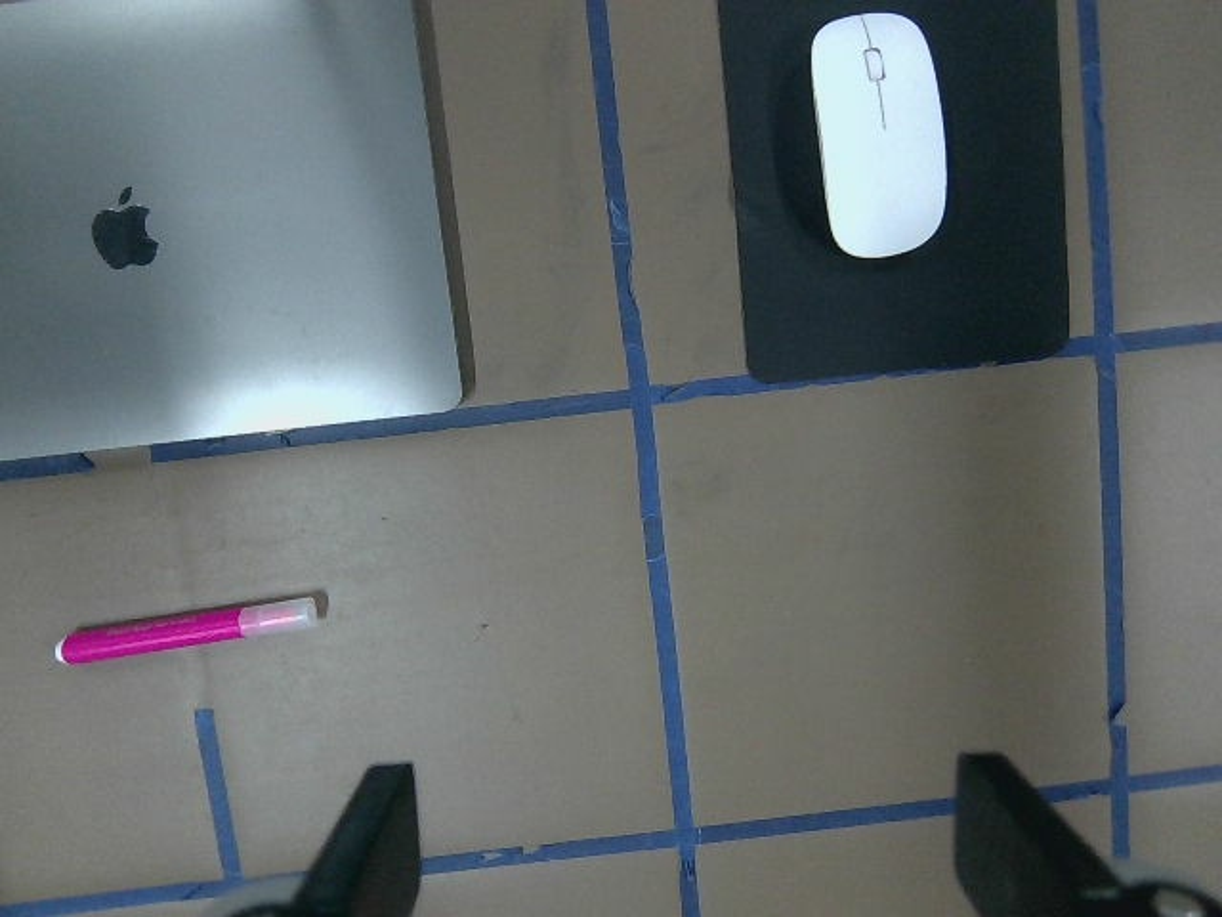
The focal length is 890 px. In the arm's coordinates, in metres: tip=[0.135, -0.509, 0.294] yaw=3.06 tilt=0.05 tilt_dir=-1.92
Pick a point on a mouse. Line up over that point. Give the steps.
Mouse: at (871, 62)
Spot straight below the gripper: (632, 534)
Error right in the image ≈ 0.115 m
Error up in the image ≈ 0.222 m
Image right, in the arm's axes = (cos(yaw), sin(yaw)) = (cos(3.06), sin(3.06)) = (-0.997, 0.082)
Image up, in the arm's axes = (-sin(yaw), cos(yaw)) = (-0.082, -0.997)
Move = error right × image right + error up × image up = 0.115 × (-0.997, 0.082) + 0.222 × (-0.082, -0.997) = (-0.133, -0.212) m
New position = tip + move = (0.135, -0.509) + (-0.133, -0.212) = (0.002, -0.721) m
Length of the move = √((-0.133)² + (-0.212)²) = 0.250 m
Already lined up (within 0.02 m)? 0.250 ≥ 0.02, so no
